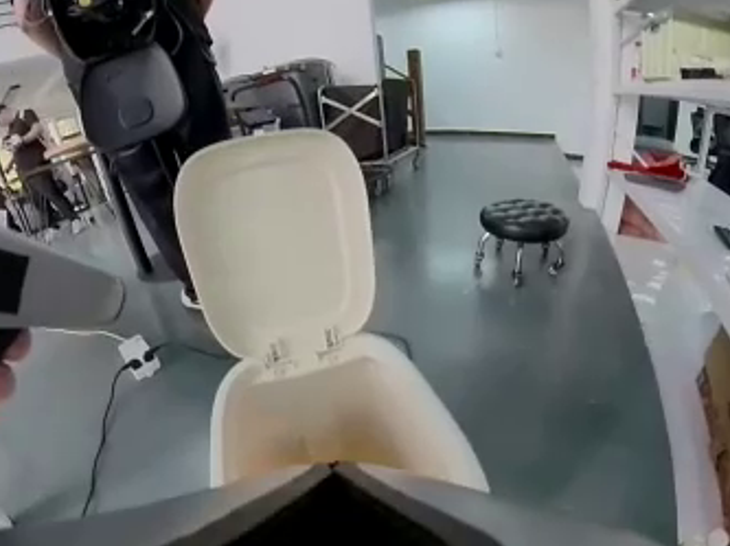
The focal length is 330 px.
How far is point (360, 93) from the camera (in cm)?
212.2
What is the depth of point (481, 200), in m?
1.956
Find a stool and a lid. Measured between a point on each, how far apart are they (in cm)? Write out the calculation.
Stool: at (518, 220), depth: about 105.3 cm
Lid: at (270, 211), depth: about 31.8 cm
Difference across the image: about 74.0 cm
Depth difference = 105.3 - 31.8 = 73.5 cm
Distance = sqrt(difference across the image^2 + depth difference^2) = sqrt(74.0^2 + 73.5^2) = 104.3 cm
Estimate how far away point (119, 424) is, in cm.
81.5
